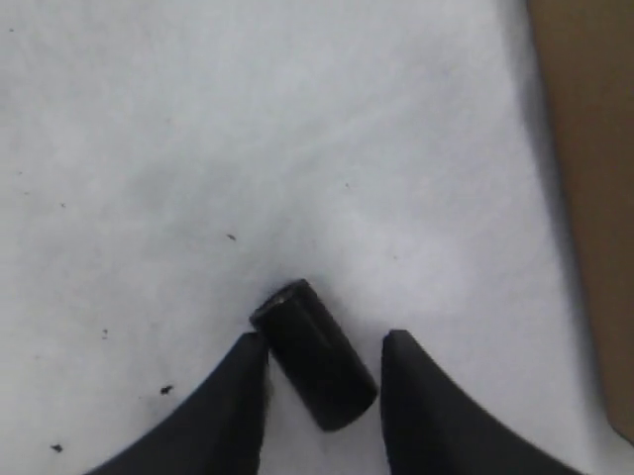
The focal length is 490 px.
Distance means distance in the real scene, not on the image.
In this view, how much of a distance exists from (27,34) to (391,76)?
3.49 inches

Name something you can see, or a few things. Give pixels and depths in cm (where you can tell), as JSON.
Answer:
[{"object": "black sleeve", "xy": [312, 353], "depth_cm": 10.4}, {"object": "box wall", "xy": [586, 198]}]

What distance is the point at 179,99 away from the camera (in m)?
0.121

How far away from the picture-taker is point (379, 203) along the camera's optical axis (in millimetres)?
129

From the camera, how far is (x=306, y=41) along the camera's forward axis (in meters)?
0.121

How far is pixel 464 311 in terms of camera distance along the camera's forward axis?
5.33 inches

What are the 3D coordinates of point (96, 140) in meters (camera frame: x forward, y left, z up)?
(0.120, 0.054, 0.019)

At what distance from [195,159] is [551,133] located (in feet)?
0.308

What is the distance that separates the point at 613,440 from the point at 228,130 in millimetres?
144

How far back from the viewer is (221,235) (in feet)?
0.414

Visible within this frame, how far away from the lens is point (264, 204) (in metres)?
0.126

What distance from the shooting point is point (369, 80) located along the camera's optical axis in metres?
0.124

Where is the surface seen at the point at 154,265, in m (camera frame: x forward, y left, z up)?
(0.126, 0.042, -0.013)

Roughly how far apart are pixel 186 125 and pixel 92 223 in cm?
3.4

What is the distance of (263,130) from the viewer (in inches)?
4.86
